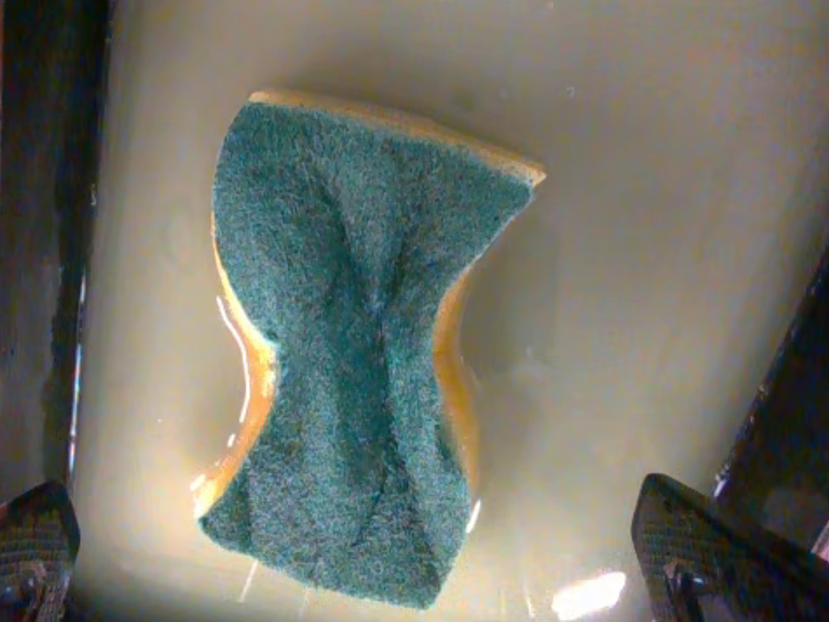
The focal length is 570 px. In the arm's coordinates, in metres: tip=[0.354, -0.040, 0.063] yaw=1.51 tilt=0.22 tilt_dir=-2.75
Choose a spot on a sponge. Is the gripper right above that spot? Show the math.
Sponge: at (349, 345)
Spot straight below the gripper: (376, 411)
Error right in the image ≈ -0.006 m
Error up in the image ≈ 0.017 m
Image right, in the arm's axes = (cos(yaw), sin(yaw)) = (cos(1.51), sin(1.51)) = (0.061, 0.998)
Image up, in the arm's axes = (-sin(yaw), cos(yaw)) = (-0.998, 0.061)
Move = error right × image right + error up × image up = -0.006 × (0.061, 0.998) + 0.017 × (-0.998, 0.061) = (-0.017, -0.005) m
New position = tip + move = (0.354, -0.040) + (-0.017, -0.005) = (0.337, -0.045) m
Distance to move = √((-0.017)² + (-0.005)²) = 0.018 m
Lined up (within 0.02 m)? 0.018 < 0.02, so yes
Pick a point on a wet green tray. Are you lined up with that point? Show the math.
Wet green tray: at (639, 255)
Spot straight below the gripper: (376, 411)
Error right in the image ≈ 0.065 m
Error up in the image ≈ 0.034 m
Image right, in the arm's axes = (cos(yaw), sin(yaw)) = (cos(1.51), sin(1.51)) = (0.061, 0.998)
Image up, in the arm's axes = (-sin(yaw), cos(yaw)) = (-0.998, 0.061)
Move = error right × image right + error up × image up = 0.065 × (0.061, 0.998) + 0.034 × (-0.998, 0.061) = (-0.030, 0.067) m
New position = tip + move = (0.354, -0.040) + (-0.030, 0.067) = (0.324, 0.027) m
Distance to move = √((-0.030)² + 0.067²) = 0.073 m
Lined up (within 0.02 m)? 0.073 ≥ 0.02, so no
